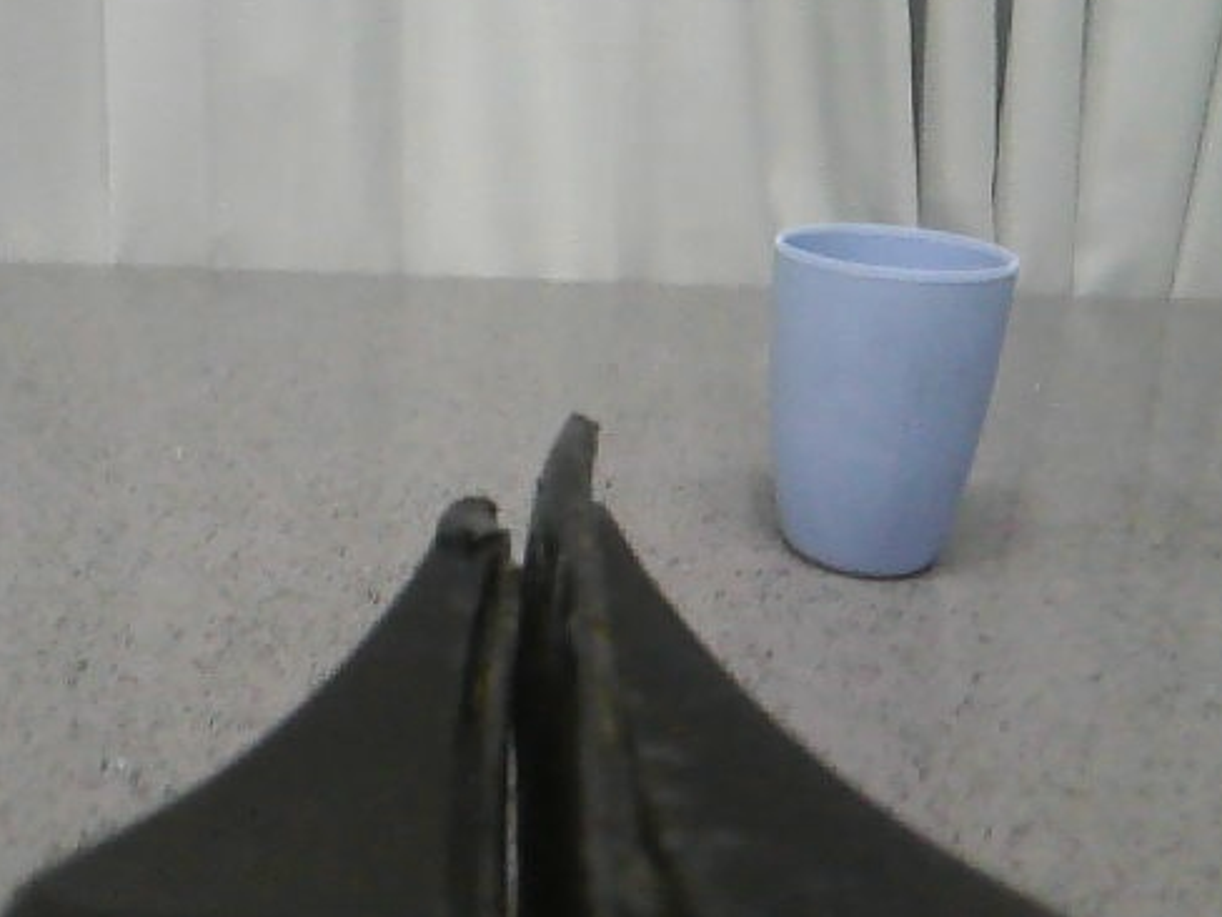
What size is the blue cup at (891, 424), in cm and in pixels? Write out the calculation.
Physical size ≈ 12.4 cm
Edge pixels: (888, 575), (897, 227)
Apparent size = √((897 - 888)² + (575 - 227)²) = 348 px
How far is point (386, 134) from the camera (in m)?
0.776
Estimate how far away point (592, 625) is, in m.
0.089
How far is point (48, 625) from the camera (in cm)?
36.4
